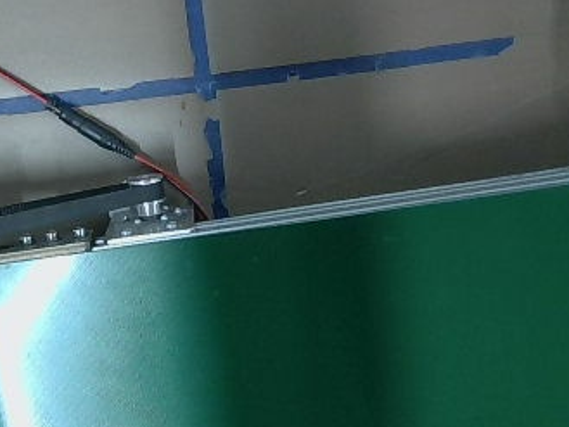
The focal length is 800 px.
The point at (26,149) is less than 80 centimetres from camera, true?
Answer:
yep
please estimate depth for the point at (211,101)
Answer in a sentence.
Answer:
The camera is 47.8 centimetres from the point at (211,101).
Compute the depth of the point at (351,35) in camera coordinates. Answer in a sentence.
Answer:
It's about 48.2 centimetres away.
Estimate the true distance between the point at (89,337) and the point at (211,101). Tell me briefly.
Answer:
Somewhere around 15.7 centimetres.
please estimate depth for the point at (37,339)
Tell me briefly.
Answer:
Roughly 42.1 centimetres.
What's the depth to the point at (95,203)? Tell me briefly.
Answer:
Looks like 43.3 centimetres.
Are the camera and the point at (132,400) separated by more than 80 centimetres?
Answer:
nope
